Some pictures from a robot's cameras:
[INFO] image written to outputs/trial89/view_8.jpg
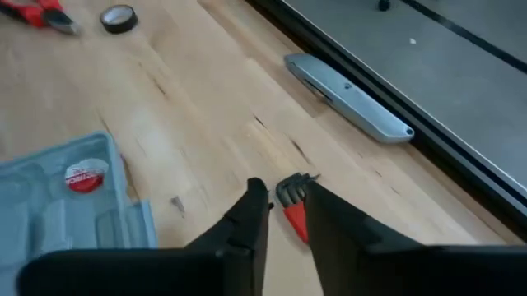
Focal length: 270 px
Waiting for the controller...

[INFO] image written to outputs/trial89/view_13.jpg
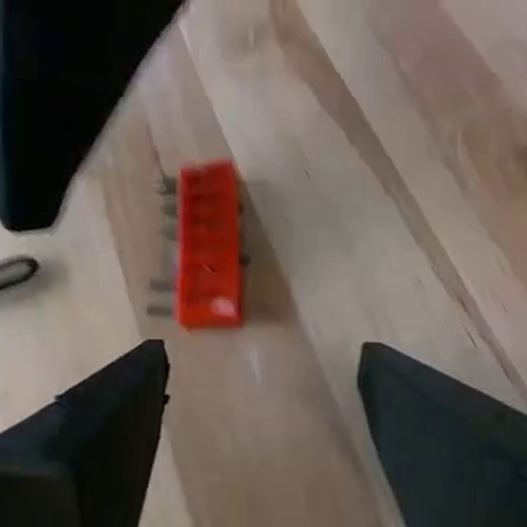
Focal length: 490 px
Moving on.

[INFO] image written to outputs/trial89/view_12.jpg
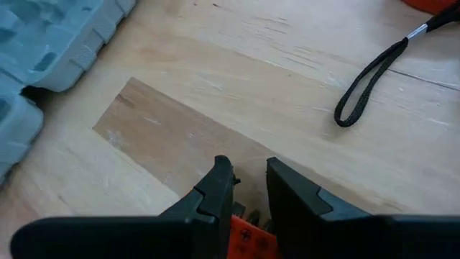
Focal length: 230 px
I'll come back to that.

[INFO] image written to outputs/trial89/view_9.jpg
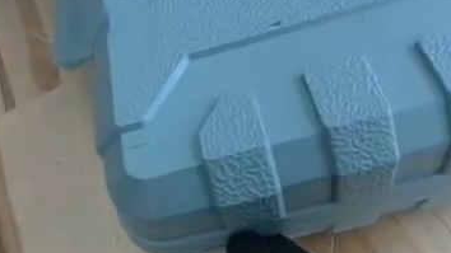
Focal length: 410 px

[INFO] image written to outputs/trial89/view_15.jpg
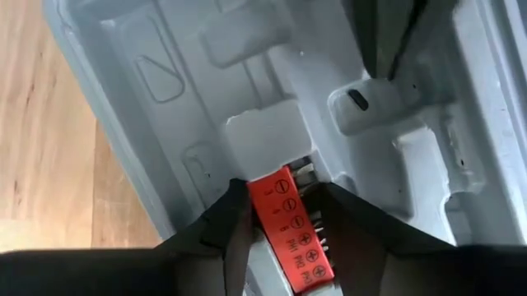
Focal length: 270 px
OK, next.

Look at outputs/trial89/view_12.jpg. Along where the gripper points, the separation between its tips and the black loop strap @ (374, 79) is 0.6 inches.
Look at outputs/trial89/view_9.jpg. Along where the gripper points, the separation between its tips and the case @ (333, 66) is 0.3 inches.
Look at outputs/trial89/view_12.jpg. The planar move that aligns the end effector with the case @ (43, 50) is 5.5 inches left and 2.0 inches up.
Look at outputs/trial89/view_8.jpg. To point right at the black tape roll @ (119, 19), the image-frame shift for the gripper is up.
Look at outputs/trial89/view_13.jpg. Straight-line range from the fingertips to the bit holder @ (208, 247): 1.6 inches.
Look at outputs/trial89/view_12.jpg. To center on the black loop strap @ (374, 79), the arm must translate right.
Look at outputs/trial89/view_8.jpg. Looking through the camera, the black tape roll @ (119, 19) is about 13.3 inches away.
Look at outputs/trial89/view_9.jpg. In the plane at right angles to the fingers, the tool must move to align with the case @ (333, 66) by 0.6 inches right and 1.8 inches up.
